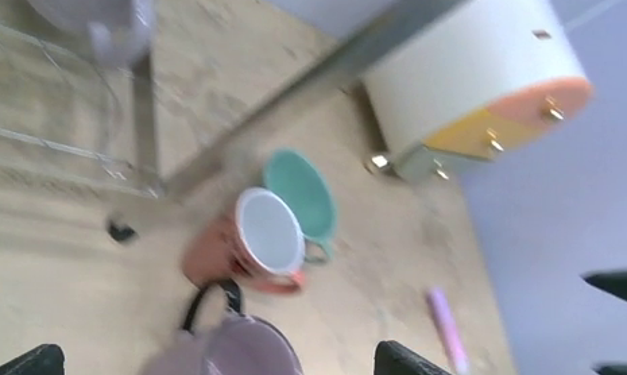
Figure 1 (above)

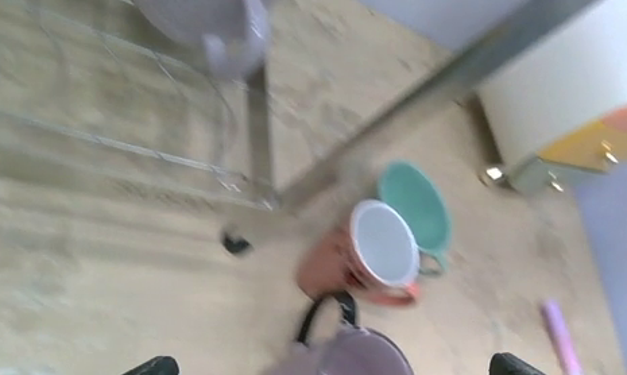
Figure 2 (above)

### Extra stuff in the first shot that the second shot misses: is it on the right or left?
right

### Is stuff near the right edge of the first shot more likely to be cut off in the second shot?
yes

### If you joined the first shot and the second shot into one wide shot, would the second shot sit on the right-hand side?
no

